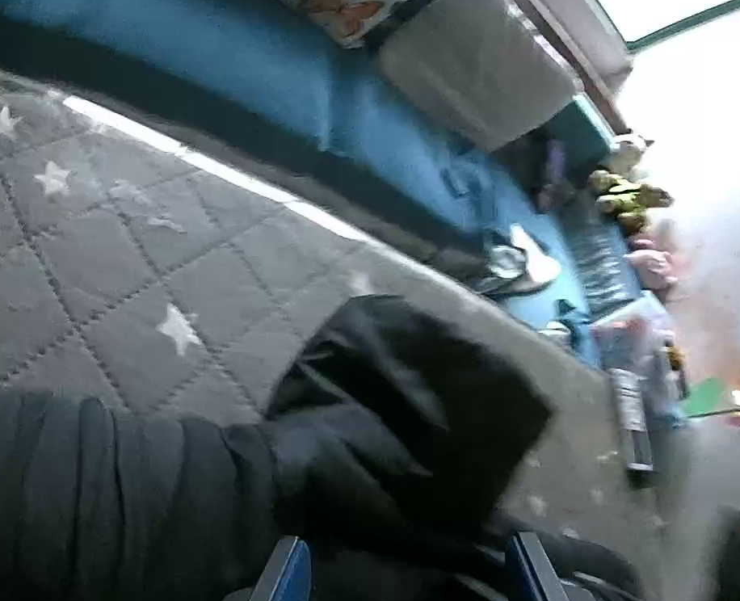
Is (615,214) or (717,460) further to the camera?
(615,214)

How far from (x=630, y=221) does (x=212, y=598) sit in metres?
2.618

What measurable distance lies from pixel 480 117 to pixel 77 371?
1.855 metres

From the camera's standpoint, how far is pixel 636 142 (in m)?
2.439

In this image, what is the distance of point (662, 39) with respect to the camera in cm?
265.4

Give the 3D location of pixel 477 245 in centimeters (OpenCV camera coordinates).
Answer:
(33.5, -18.0, 156.7)

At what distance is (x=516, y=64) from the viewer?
5.603 feet

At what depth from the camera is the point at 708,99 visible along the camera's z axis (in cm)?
228.5

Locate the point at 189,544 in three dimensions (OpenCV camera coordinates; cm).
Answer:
(-6.6, 8.3, 15.4)

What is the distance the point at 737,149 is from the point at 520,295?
1673mm

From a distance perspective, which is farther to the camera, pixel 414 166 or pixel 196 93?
pixel 414 166

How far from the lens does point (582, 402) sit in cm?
68.9

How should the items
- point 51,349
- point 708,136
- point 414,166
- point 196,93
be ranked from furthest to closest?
point 708,136 → point 414,166 → point 196,93 → point 51,349

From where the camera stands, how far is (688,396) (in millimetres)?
1762

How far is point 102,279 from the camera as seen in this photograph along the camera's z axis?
0.927 feet

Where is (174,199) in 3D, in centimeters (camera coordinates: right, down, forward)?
(-14.4, -8.0, 34.8)

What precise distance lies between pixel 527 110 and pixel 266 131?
1.202 meters

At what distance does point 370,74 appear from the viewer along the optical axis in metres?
1.534

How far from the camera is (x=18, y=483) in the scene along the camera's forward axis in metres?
0.124

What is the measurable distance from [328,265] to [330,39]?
134.0 cm

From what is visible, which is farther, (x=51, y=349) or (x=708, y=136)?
(x=708, y=136)

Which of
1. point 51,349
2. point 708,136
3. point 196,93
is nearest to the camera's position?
point 51,349

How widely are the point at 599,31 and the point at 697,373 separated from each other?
205.8cm
